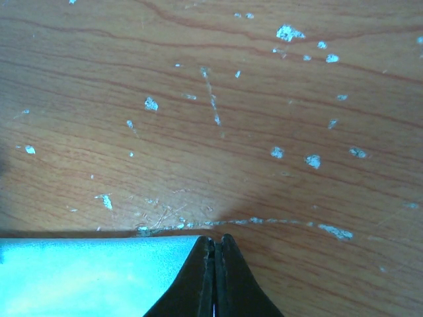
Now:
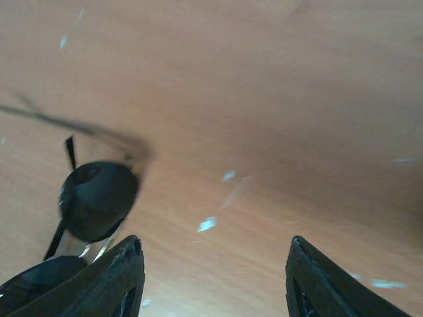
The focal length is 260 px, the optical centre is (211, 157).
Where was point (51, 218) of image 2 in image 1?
out of view
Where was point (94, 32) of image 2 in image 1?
out of view
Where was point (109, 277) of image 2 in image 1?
on the gripper
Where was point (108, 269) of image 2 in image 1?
on the gripper
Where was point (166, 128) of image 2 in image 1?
out of view
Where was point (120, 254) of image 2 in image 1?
on the gripper
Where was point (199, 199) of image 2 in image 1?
out of view
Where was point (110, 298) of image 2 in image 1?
on the gripper
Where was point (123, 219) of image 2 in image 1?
out of view
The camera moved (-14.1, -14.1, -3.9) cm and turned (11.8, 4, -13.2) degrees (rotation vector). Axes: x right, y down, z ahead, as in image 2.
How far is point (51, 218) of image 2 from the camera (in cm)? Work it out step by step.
Same point in image 1: out of view, so can't triangulate
Depth by eye ≈ 21.0 cm
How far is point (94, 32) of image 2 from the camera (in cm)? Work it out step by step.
Same point in image 1: out of view, so can't triangulate
Depth by eye ≈ 24.0 cm
